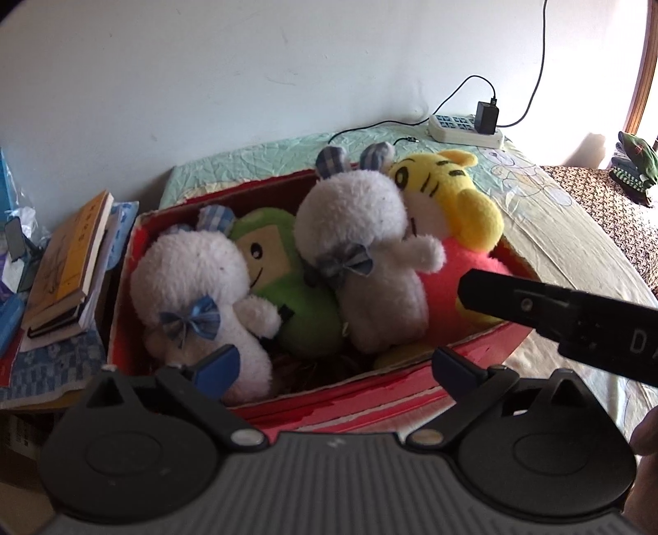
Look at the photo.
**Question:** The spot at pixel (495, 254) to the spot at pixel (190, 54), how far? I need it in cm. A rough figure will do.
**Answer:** Somewhere around 58 cm.

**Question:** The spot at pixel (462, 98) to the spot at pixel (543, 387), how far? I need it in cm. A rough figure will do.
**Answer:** Somewhere around 76 cm.

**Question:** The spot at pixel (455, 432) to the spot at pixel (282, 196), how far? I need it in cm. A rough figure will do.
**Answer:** Somewhere around 24 cm.

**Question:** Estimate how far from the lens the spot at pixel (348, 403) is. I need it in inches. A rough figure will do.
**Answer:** It's about 6 in away.

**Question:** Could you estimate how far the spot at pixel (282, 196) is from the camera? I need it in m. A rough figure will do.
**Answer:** Maybe 0.26 m.

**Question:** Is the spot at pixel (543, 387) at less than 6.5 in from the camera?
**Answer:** Yes

